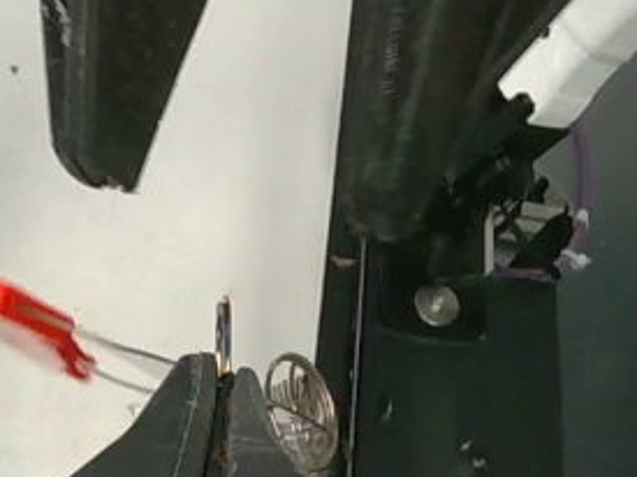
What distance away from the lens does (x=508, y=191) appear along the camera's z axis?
55.8 cm

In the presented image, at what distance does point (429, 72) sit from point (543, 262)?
550mm

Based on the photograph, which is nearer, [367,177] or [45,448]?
[367,177]

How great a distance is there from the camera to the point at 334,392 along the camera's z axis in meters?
0.572

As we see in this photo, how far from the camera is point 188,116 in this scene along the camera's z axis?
0.639 m

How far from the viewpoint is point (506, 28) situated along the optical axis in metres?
0.122

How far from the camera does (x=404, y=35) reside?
0.111m

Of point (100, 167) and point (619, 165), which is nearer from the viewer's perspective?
point (100, 167)

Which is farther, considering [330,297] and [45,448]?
[330,297]

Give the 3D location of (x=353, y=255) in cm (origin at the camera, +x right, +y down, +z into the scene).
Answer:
(2.3, 1.2, 62.1)

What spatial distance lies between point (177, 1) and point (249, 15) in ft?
1.833

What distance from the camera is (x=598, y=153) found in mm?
707

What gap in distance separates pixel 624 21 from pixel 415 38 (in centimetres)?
39.1

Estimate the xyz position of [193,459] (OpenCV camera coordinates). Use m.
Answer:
(-0.014, 0.025, 0.099)

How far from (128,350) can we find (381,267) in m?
0.178

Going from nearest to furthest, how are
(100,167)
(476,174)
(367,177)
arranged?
(367,177), (100,167), (476,174)

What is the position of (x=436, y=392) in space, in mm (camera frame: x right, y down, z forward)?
(75, 98, 584)

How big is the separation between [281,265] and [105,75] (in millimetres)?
470

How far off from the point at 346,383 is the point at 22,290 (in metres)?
0.211

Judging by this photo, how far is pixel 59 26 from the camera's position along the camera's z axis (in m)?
0.134

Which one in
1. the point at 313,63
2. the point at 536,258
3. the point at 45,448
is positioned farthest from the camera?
the point at 313,63

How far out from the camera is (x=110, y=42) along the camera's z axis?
133 mm

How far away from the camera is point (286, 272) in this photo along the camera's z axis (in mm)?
601
